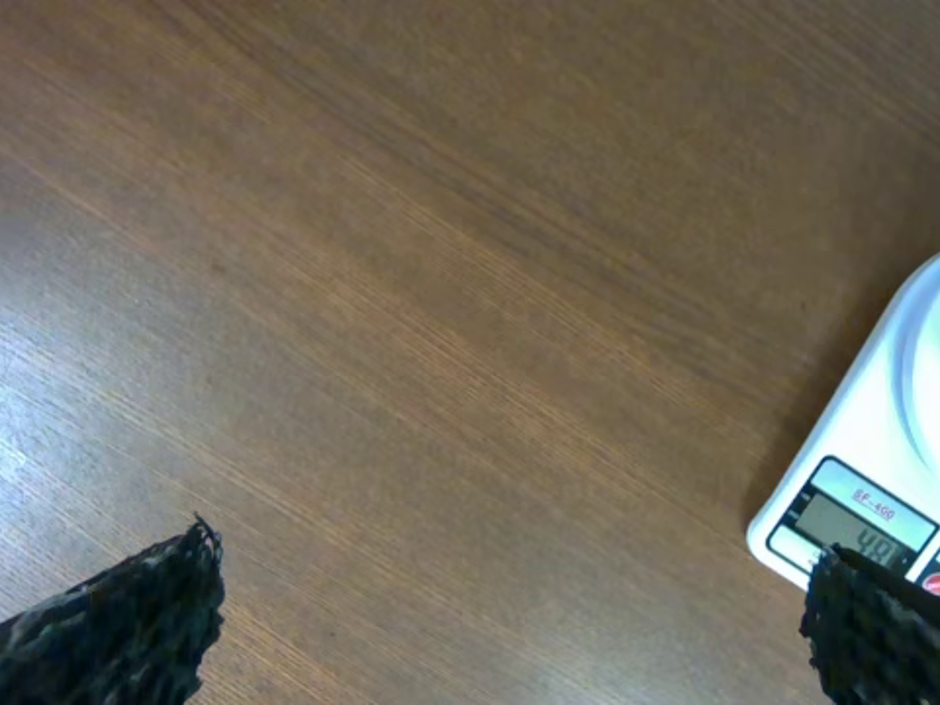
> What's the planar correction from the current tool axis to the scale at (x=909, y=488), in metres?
0.187 right, then 0.122 down
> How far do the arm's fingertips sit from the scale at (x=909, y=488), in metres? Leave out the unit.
0.285
